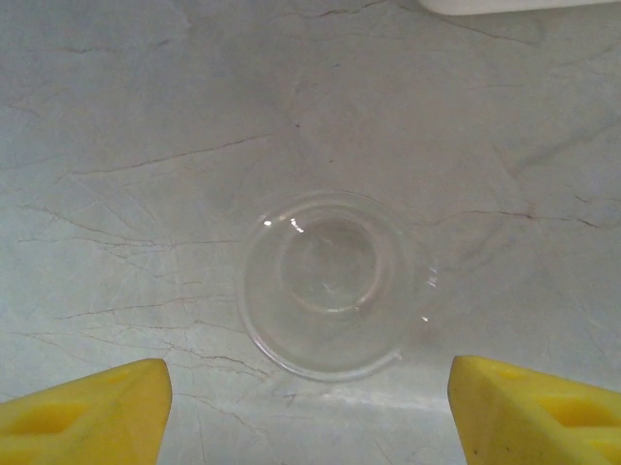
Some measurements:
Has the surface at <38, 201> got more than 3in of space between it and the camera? yes
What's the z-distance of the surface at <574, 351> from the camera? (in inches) ~5.8in
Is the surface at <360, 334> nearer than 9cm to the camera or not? no
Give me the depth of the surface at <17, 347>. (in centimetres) ~16.6cm
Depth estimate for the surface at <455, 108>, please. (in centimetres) ~14.9cm
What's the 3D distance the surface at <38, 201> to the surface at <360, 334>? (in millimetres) ~150mm
